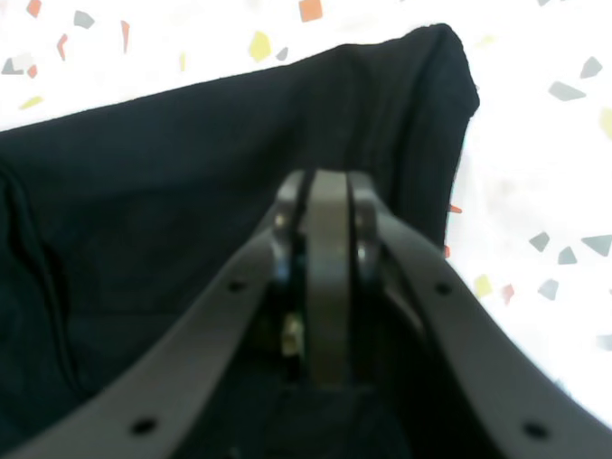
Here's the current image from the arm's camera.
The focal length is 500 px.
Okay, how far behind the point at (193, 406) does the point at (588, 379) sit? Measure in cm. A rough figure will do. Just the number. 12
From this vantage point, how far off is the point at (292, 21)? Measure in cm. A rough figure will do. Just the number. 20
Report the depth value at the point at (469, 309). Measure in cm. A rough figure will do. Just the number. 8
How far is the point at (248, 285) from me, looking through this camera? Measure in cm. A rough figure will do. Just the number. 9
